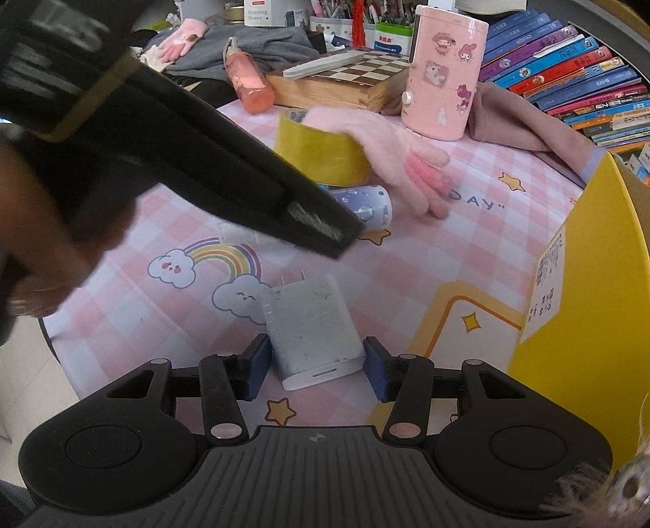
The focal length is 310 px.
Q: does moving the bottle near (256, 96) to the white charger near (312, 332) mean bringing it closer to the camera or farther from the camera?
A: Closer.
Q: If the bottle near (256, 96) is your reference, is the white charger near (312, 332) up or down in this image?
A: Down.
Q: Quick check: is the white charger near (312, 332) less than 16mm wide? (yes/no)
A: No.
